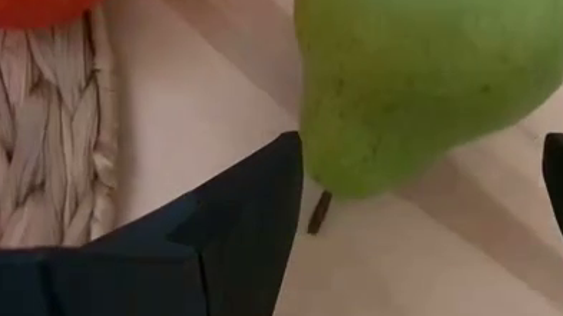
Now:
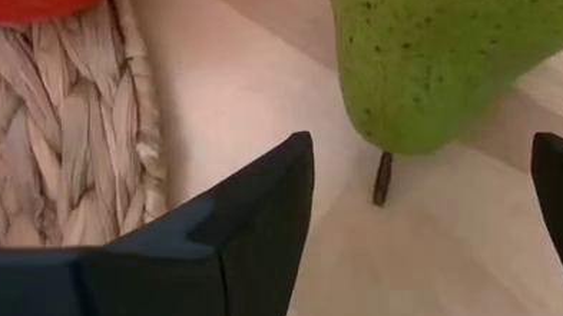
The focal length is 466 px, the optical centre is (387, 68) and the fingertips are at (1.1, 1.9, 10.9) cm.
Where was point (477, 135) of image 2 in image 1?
[408, 188]
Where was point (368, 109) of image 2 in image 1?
[322, 158]
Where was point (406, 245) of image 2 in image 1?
[332, 271]
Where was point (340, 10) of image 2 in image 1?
[313, 76]
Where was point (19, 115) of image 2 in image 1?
out of view
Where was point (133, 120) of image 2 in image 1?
[93, 130]
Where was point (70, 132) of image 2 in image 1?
[25, 132]
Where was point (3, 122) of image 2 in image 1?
out of view
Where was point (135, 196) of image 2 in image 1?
[83, 202]
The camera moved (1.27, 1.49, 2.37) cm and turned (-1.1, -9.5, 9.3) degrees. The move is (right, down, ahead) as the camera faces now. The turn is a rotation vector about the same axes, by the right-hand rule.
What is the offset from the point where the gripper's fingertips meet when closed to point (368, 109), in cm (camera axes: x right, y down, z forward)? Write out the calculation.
Match in image 1: (322, 158)
Lens distortion: small
With the camera's turn undone = (322, 158) rotated by (1.1, 9.5, -9.3) degrees = (414, 151)
Parallax in x = 414 - 368 = 46 px
Pixels from centre = 414 - 387 = 27 px
Depth = (focal length * move right - pixels from centre * move ahead) / parallax = (466 * 1.27 - 27 * 2.37) / 46 = (591.82 - 63.99) / 46 = 527.83 / 46 = 11.5 cm
Right of the camera = (x - centre x) * depth / focal length = (368 - 387) * 11.5 / 466 = -0.5 cm
Down from the camera = (y - centre y) * depth / focal length = (109 - 68) * 11.5 / 466 = 1.0 cm
Offset = (right, down, depth) - fingertips = (-0.5, 1.0, 11.5) - (1.1, 1.9, 10.9) = (-1.6, -0.9, 0.6) cm
Between the fingers? maybe
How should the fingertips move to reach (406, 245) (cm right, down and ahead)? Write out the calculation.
Match in image 1: (332, 271)
Lens distortion: small
With the camera's turn undone = (332, 271) rotated by (1.1, 9.5, -9.3) degrees = (442, 260)
Parallax in x = 442 - 406 = 36 px
Pixels from centre = 442 - 387 = 55 px
Depth = (focal length * move right - pixels from centre * move ahead) / parallax = (466 * 1.27 - 55 * 2.37) / 36 = (591.82 - 130.35) / 36 = 461.47 / 36 = 12.8 cm
Right of the camera = (x - centre x) * depth / focal length = (406 - 387) * 12.8 / 466 = 0.5 cm
Down from the camera = (y - centre y) * depth / focal length = (245 - 68) * 12.8 / 466 = 4.9 cm
Offset = (right, down, depth) - fingertips = (0.5, 4.9, 12.8) - (1.1, 1.9, 10.9) = (-0.6, 3.0, 1.9) cm
Between the fingers? no
